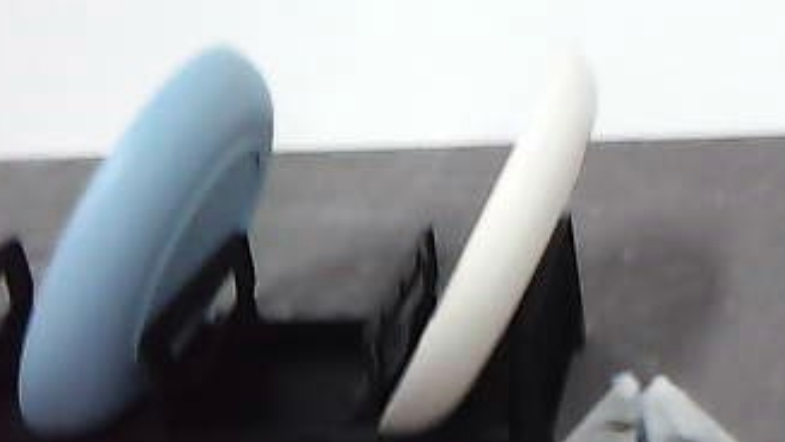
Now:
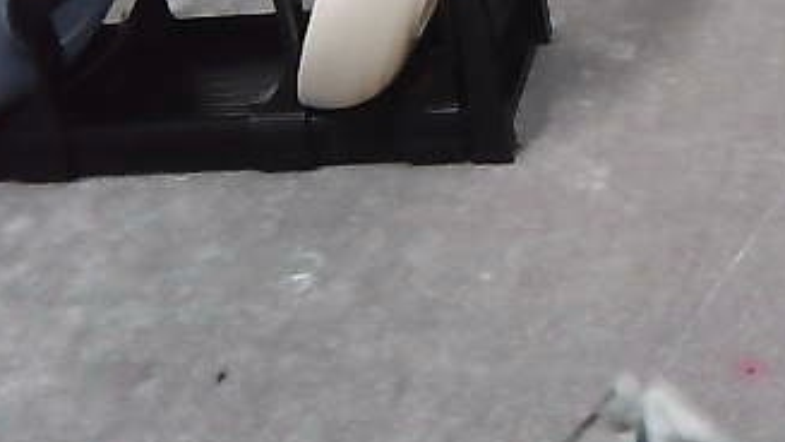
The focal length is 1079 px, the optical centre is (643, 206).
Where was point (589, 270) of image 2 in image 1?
out of view
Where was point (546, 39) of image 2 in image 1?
[581, 346]
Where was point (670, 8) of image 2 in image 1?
[689, 318]
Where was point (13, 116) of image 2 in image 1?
[128, 422]
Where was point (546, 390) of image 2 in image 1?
out of view
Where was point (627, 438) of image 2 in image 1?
on the gripper
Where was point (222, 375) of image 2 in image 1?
out of view
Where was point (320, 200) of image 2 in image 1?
out of view
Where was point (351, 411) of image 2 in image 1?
out of view
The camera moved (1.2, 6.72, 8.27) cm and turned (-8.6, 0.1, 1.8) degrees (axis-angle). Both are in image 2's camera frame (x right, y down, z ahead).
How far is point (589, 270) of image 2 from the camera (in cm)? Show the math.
In image 1: out of view, so can't triangulate
Depth ≈ 35.5 cm
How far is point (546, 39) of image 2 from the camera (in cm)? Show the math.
In image 1: (581, 346)
Lens distortion: small
Without the rotation = (581, 346) rotated by (8.6, -0.1, -1.8) degrees = (581, 185)
Parallax in y = 185 - 39 = 146 px
Pixels from centre = 185 - 206 = -21 px
Depth = (focal length * move down - pixels from centre * move ahead) / parallax = (1079 * 6.72 - (-21) * 8.27) / 146 = (7250.88 - (-173.67)) / 146 = 7424.55 / 146 = 50.9 cm
